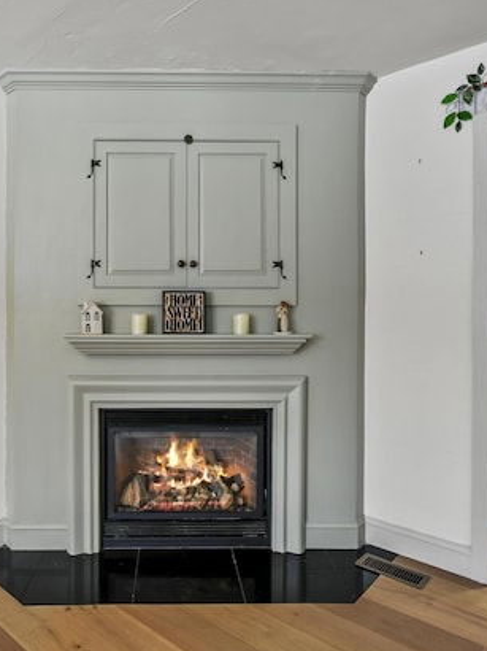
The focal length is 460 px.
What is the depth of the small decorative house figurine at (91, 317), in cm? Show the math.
Edges: (90, 300), (90, 334)
True size ≈ 16.1 cm
Apparent size = 334 - 300 = 34 px
Distance = focal length × true size / apparent size = 460 × 16.1 / 34 = 217.8 cm
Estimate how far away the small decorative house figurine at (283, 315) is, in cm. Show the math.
Edges: (282, 301), (284, 333)
True size ≈ 15.6 cm
Apparent size = √((284 - 282)² + (333 - 301)²) = 32 px
Distance = focal length × true size / apparent size = 460 × 15.6 / 32 = 224.2 cm
